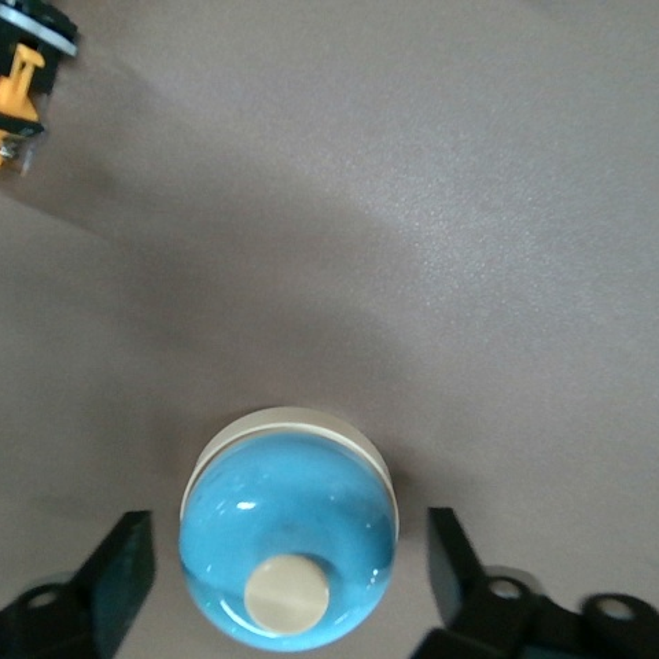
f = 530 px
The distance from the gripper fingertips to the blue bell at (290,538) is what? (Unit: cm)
approximately 3.9cm
